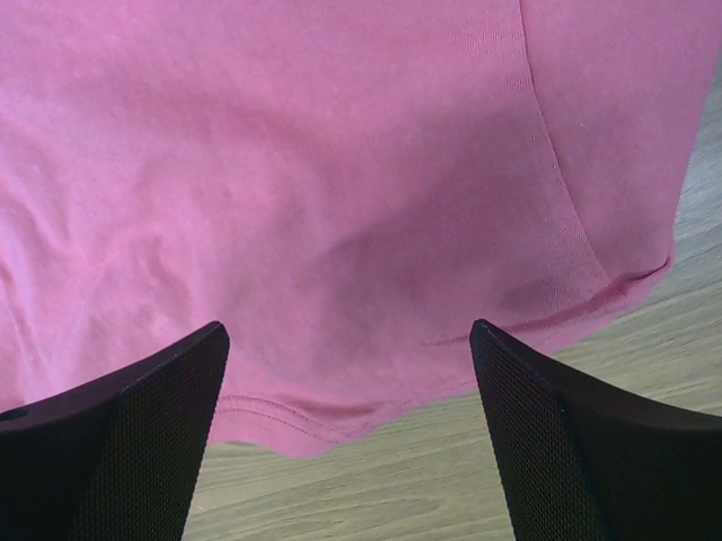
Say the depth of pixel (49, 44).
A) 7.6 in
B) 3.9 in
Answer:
A)
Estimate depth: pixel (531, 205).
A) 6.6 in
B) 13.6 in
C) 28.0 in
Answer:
A)
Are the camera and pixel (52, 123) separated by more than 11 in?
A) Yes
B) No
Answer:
B)
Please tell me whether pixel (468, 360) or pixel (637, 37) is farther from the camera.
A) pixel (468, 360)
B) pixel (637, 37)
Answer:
A)
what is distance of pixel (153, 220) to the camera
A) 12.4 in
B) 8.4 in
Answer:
B)
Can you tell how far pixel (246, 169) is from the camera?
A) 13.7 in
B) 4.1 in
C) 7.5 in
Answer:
C)
